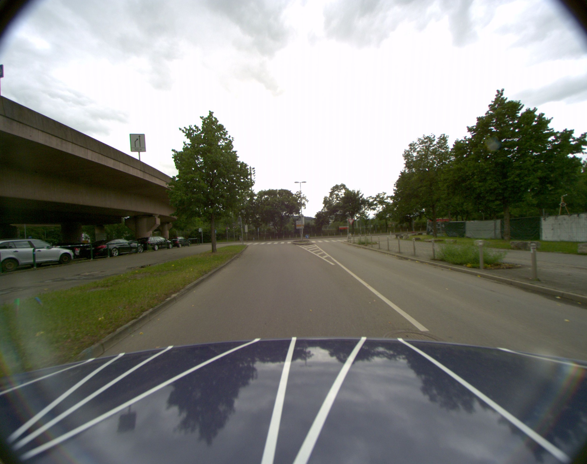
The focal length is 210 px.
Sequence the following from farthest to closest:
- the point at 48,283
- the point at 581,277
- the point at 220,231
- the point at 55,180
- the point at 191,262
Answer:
1. the point at 220,231
2. the point at 55,180
3. the point at 191,262
4. the point at 48,283
5. the point at 581,277

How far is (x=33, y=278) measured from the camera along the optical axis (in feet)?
27.6

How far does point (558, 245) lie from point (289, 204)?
40.0 meters

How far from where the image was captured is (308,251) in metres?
16.8

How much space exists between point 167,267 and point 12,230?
37272 millimetres

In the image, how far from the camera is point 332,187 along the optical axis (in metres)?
58.0

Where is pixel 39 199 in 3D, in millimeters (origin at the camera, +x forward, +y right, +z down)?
(13665, -16883, -2316)

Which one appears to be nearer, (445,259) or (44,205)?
(445,259)

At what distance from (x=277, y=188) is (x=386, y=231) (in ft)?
103

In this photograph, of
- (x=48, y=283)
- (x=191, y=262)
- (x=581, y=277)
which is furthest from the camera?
(x=191, y=262)

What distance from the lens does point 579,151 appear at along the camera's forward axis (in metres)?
11.9

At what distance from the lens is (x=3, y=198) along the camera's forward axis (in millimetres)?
11895

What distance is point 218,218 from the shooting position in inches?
588

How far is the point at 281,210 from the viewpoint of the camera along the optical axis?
1884 inches

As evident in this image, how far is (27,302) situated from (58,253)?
28.9 feet

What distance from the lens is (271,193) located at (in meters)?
50.4

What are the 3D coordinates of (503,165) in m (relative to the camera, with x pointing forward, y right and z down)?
(13.51, 13.65, -4.47)

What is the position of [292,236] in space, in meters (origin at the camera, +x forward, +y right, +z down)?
(56.05, -0.69, 0.53)

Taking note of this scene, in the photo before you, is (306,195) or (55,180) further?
(306,195)

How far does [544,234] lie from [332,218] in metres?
40.6

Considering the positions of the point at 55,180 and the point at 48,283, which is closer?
the point at 48,283

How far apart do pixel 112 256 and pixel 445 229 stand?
3313 centimetres

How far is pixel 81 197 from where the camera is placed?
16.7m
